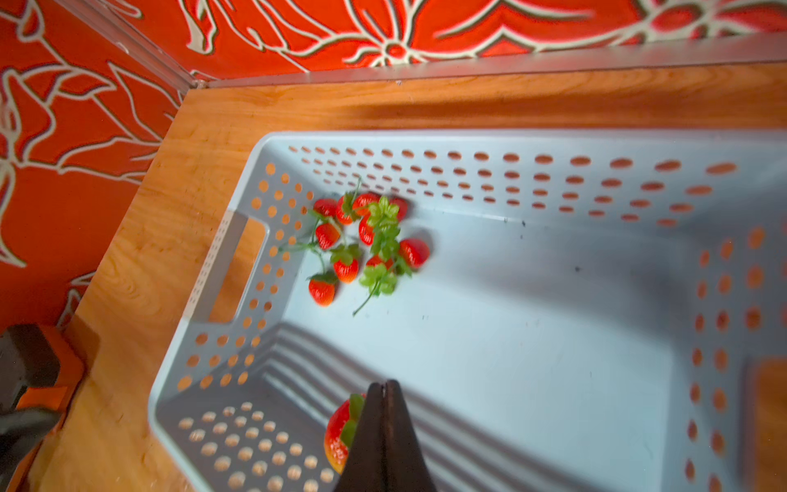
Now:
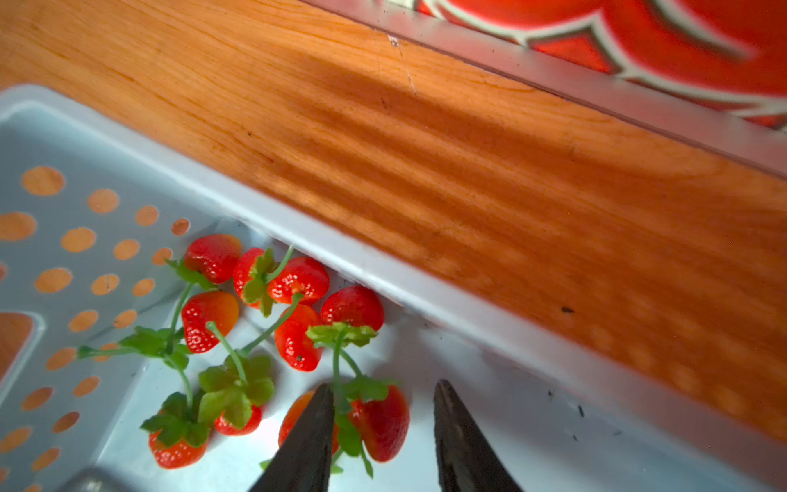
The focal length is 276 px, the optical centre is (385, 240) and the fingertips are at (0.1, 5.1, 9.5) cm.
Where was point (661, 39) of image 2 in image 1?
[543, 24]
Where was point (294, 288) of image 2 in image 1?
[363, 207]
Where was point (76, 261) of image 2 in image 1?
[277, 204]
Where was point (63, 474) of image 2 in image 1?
[273, 320]
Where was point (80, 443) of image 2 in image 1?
[277, 304]
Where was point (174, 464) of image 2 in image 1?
[321, 300]
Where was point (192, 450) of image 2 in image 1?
[328, 288]
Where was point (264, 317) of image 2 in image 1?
[352, 227]
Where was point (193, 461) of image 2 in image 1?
[329, 300]
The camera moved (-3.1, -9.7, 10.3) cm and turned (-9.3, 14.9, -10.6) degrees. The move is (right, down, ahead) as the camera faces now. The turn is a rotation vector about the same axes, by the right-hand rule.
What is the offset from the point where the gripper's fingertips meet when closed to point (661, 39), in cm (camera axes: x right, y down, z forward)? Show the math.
Match in image 1: (543, 24)
Lens distortion: small
Without the rotation = (543, 24) rotated by (9.3, -14.9, 10.6) degrees = (512, 6)
Shift in x = 512 − 661 = -149 px
Pixels from centre = 512 − 385 = 127 px
Depth = (focal length × move right − pixels from centre × move ahead) / shift = (276 × (-3.1) − 127 × 10.3) / (-149) = (-855.6 − 1308.1) / (-149) = -2163.7 / (-149) = 14.5 cm
Right of the camera ≈ 14.6 cm
Down from the camera ≈ -9.9 cm
Offset = (right, down, depth) − fingertips = (14.6, -9.9, 14.5) − (0.1, 5.1, 9.5) = (14.5, -15.0, 5.0) cm
Between the fingers? no
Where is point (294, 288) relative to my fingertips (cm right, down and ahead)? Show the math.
Match in image 1: (363, 207)
Lens distortion: small
Without the rotation = (363, 207) rotated by (9.3, -14.9, 10.6) degrees = (297, 146)
Shift in y = 146 − 288 = -142 px
Pixels from centre = 146 − 240 = -94 px
Depth = (focal length × move down − pixels from centre × move ahead) / shift = (276 × (-9.7) − (-94) × 10.3) / (-142) = (-2677.2 − (-968.2)) / (-142) = -1709 / (-142) = 12.0 cm
Right of the camera ≈ -4.0 cm
Down from the camera ≈ 1.9 cm
Offset = (right, down, depth) − fingertips = (-4.0, 1.9, 12.0) − (0.1, 5.1, 9.5) = (-4.1, -3.2, 2.5) cm
Between the fingers? no
